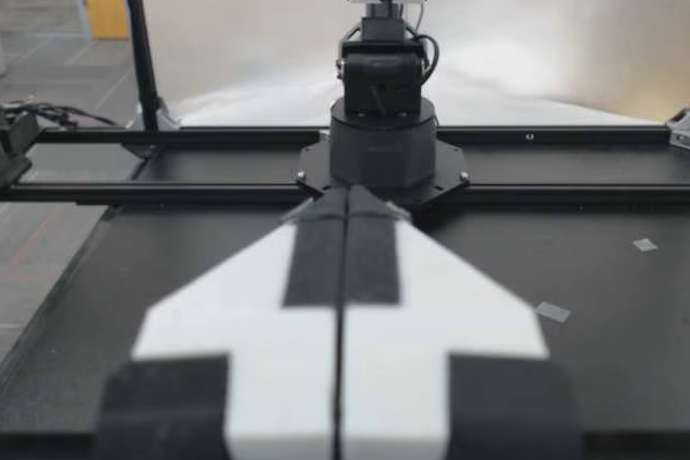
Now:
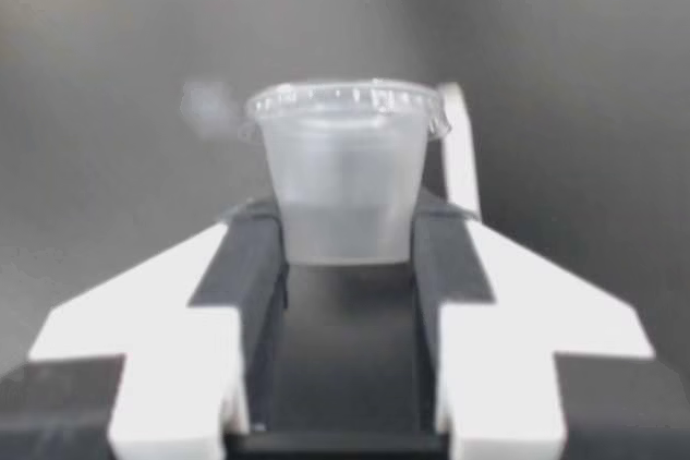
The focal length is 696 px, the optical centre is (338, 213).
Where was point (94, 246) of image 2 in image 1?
out of view
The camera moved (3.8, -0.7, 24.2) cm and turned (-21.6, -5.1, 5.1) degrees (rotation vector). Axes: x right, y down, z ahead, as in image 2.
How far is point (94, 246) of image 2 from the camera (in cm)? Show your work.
In image 1: out of view, so can't triangulate
Depth: about 24.8 cm
